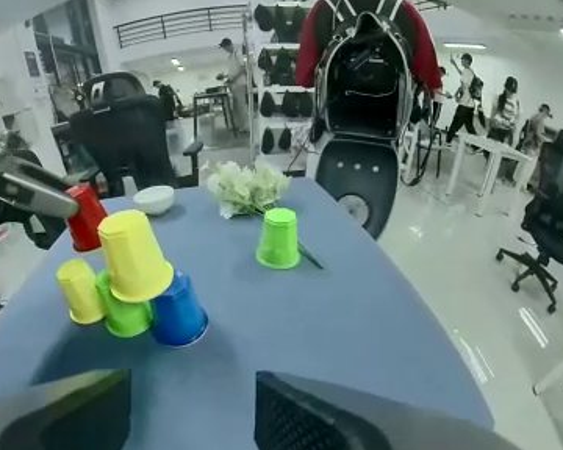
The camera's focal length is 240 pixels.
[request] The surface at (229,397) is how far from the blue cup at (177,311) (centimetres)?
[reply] 10.9 cm
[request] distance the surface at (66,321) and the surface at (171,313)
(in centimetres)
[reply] 19.6 cm
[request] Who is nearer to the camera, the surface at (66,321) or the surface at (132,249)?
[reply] The surface at (132,249)
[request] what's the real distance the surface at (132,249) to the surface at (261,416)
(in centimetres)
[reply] 18.0 cm
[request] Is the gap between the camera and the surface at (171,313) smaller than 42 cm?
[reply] Yep
